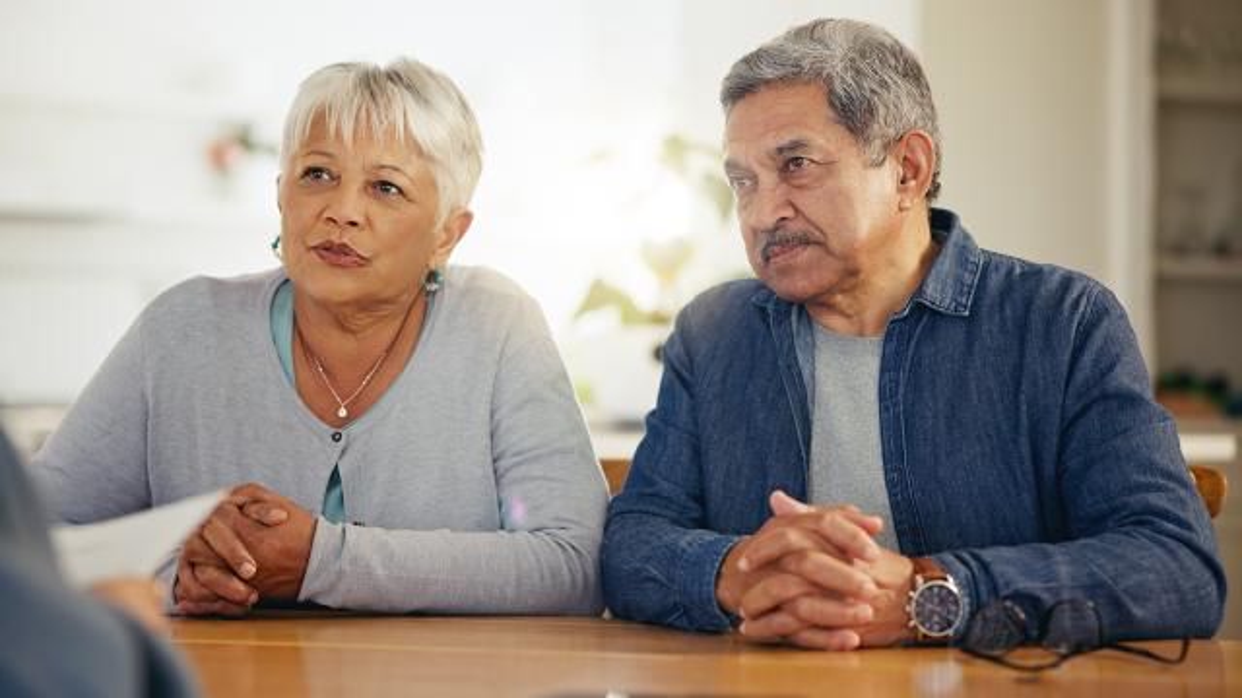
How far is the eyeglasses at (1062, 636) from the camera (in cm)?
133.6
